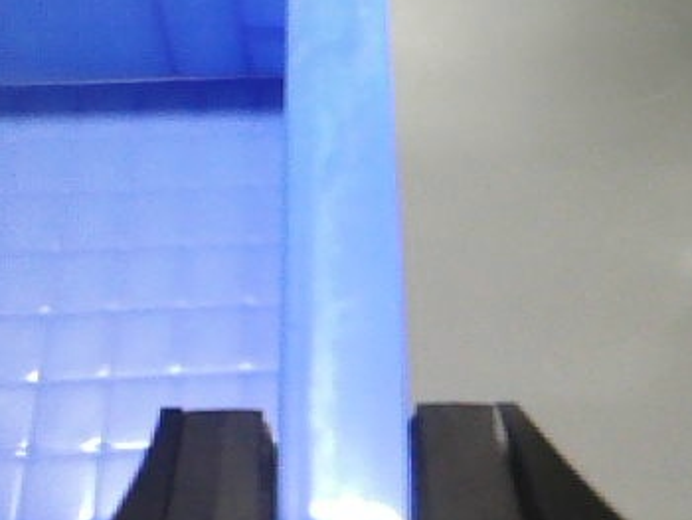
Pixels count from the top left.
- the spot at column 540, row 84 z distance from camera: 156.7 cm.
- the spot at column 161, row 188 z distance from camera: 30.1 cm.
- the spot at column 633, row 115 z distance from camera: 148.8 cm.
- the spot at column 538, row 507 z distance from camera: 8.9 cm.
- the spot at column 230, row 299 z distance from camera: 32.3 cm.
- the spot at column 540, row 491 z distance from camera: 9.1 cm.
